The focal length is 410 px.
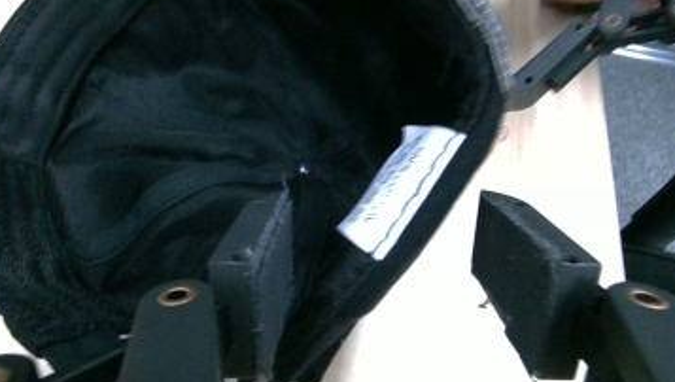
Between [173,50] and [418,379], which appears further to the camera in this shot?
[173,50]

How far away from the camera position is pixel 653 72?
1.16 m

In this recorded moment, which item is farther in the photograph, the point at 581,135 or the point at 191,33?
the point at 581,135

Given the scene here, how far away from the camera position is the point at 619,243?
0.20 metres

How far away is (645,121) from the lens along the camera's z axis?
108.6 centimetres

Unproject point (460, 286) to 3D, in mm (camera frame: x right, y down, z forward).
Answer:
(56, 43, 184)

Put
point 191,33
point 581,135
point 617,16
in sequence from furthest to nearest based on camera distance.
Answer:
point 581,135
point 191,33
point 617,16

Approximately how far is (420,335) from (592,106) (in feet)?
0.55

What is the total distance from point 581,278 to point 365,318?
0.386 ft

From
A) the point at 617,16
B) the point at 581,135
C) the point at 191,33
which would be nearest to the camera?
the point at 617,16

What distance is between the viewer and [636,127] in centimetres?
107.7

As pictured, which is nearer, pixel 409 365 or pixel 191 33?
pixel 409 365

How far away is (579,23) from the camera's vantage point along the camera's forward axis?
159mm

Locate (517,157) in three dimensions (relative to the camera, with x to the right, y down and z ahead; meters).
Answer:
(0.095, -0.018, 0.215)

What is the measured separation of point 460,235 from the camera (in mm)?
195

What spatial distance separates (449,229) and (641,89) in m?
1.28

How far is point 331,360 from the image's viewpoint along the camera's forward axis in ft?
0.55

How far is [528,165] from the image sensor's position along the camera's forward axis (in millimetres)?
214

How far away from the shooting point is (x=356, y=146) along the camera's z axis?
0.645 feet

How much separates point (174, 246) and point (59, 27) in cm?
10.5

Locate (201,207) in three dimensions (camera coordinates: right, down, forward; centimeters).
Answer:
(-5.5, 0.7, 16.7)

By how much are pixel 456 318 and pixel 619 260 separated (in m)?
0.09

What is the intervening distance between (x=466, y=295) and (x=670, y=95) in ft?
4.37
